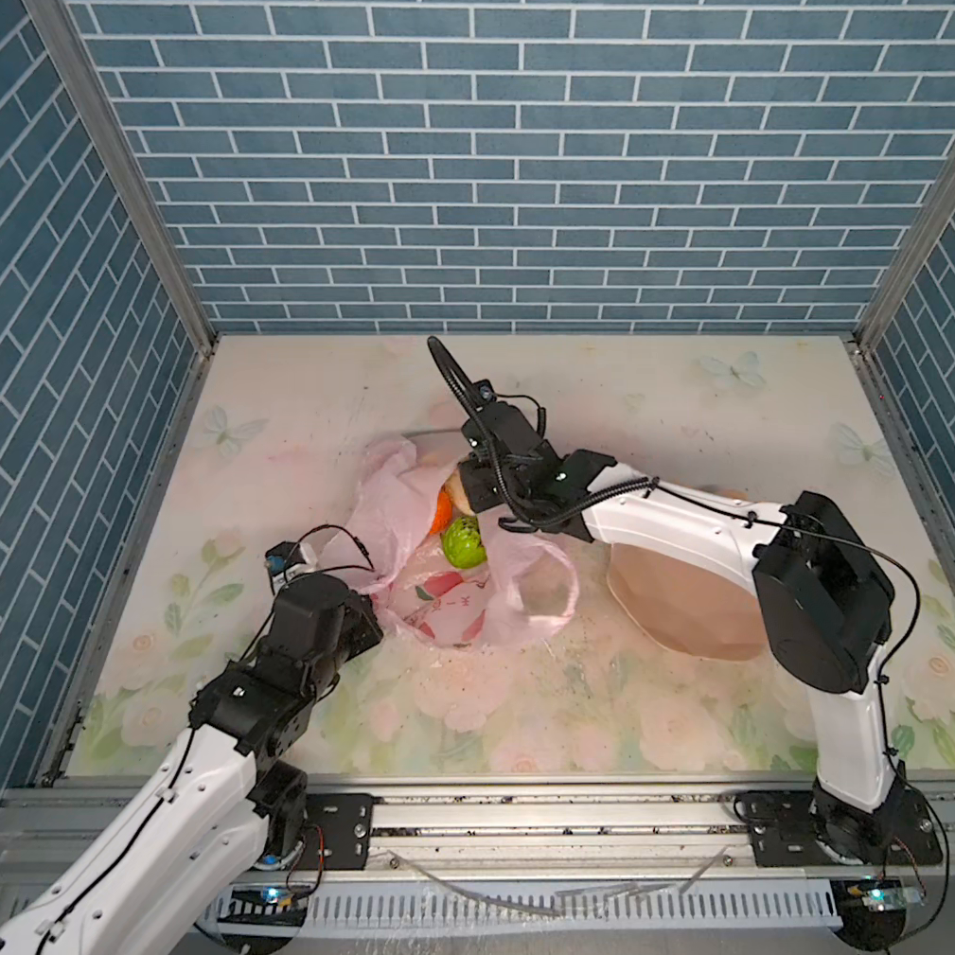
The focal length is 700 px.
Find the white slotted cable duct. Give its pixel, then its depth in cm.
(375, 904), 71.5 cm
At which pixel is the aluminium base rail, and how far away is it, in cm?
(426, 834), 76.3 cm
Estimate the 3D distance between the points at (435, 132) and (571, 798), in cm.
85.9
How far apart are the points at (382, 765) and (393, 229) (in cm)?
75.1
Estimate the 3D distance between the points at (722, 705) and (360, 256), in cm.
84.4
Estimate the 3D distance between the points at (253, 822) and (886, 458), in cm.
97.8
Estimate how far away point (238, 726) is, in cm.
57.4
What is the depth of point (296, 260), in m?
1.14
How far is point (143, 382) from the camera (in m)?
1.08
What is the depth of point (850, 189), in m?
1.05
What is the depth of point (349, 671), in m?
0.87
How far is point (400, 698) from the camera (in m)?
0.85
